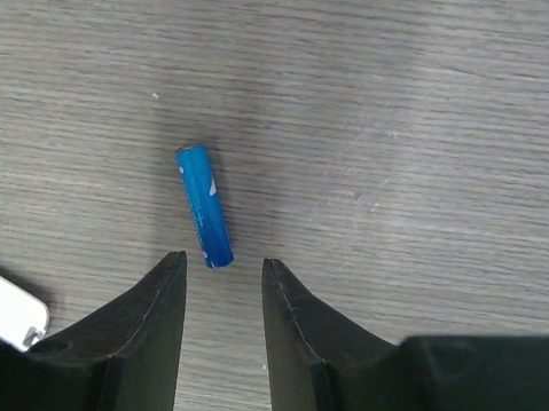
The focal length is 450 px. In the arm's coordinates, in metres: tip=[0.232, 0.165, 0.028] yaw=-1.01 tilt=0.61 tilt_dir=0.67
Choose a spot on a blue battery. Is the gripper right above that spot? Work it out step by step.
Blue battery: at (195, 166)
Spot straight below the gripper: (224, 258)
Gap right in the image ≈ -0.009 m
Gap up in the image ≈ 0.032 m
Image right, in the arm's axes = (cos(yaw), sin(yaw)) = (cos(-1.01), sin(-1.01)) = (0.532, -0.847)
Image up, in the arm's axes = (-sin(yaw), cos(yaw)) = (0.847, 0.532)
Move = gap right × image right + gap up × image up = -0.009 × (0.532, -0.847) + 0.032 × (0.847, 0.532) = (0.022, 0.025) m
Goal = tip + move = (0.232, 0.165) + (0.022, 0.025) = (0.254, 0.190) m
Distance to move = √(0.022² + 0.025²) = 0.033 m
Lined up (within 0.02 m)? 0.033 ≥ 0.02, so no
